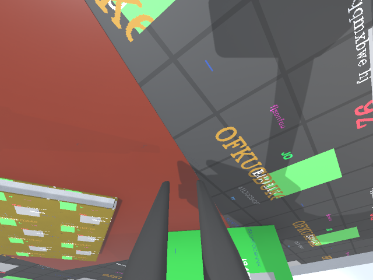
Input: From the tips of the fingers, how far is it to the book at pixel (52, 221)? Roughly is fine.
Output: 6 in
